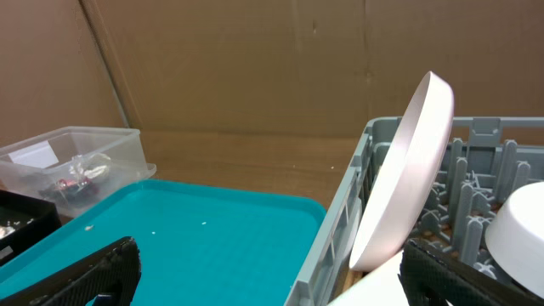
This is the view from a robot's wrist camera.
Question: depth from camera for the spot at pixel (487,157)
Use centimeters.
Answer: Around 37.6 cm.

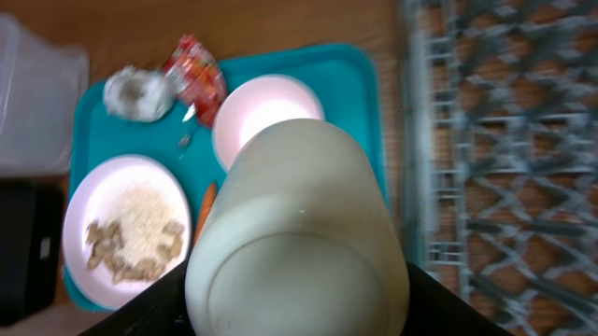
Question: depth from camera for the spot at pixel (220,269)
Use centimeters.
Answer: Around 7.4 cm.

